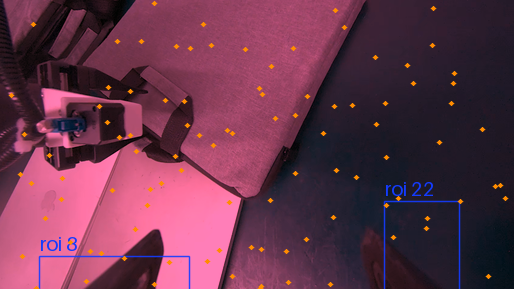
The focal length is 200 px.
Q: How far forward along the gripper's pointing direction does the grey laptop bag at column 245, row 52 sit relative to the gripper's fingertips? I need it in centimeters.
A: ~21.3 centimetres.
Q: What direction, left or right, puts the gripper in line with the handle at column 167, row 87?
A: Left.
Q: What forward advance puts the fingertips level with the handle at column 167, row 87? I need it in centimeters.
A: ~20.0 centimetres.
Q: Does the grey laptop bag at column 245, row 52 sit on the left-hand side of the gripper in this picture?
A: Yep.
